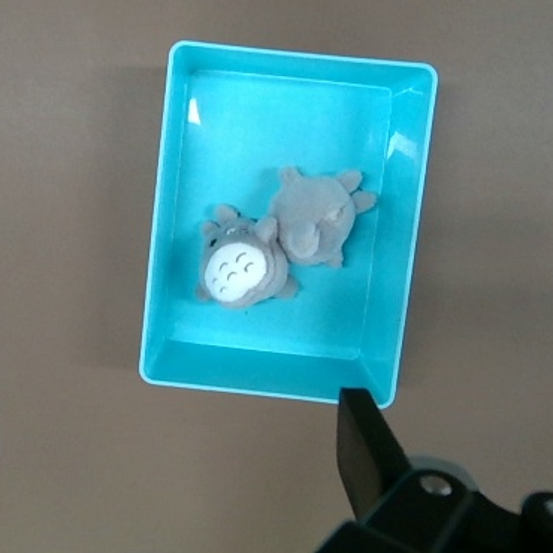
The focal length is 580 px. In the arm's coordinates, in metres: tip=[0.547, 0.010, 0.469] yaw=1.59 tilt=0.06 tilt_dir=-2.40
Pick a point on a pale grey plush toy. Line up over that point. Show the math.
Pale grey plush toy: pixel (244, 271)
Going straight down, the gripper lands at: (211, 242)
Gap right in the image ≈ 0.034 m
Gap up in the image ≈ -0.025 m
Image right, in the arm's axes = (cos(yaw), sin(yaw)) = (cos(1.59), sin(1.59)) = (-0.019, 1.000)
Image up, in the arm's axes = (-sin(yaw), cos(yaw)) = (-1.000, -0.019)
Move = gap right × image right + gap up × image up = 0.034 × (-0.019, 1.000) + (-0.025) × (-1.000, -0.019) = (0.024, 0.034) m
New position = tip + move = (0.547, 0.010) + (0.024, 0.034) = (0.571, 0.044) m
Distance to move = √(0.024² + 0.034²) = 0.042 m
Lined up before the move (within 0.02 m)? 0.042 ≥ 0.02, so no
